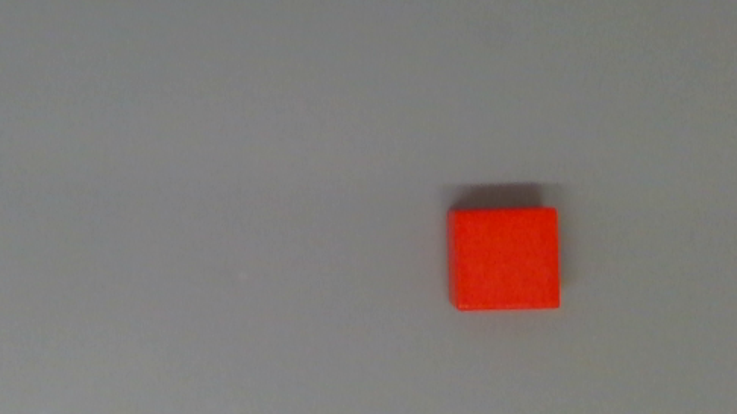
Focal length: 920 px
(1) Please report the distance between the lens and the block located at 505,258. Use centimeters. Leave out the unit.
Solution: 41
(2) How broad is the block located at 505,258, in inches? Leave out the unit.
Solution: 2
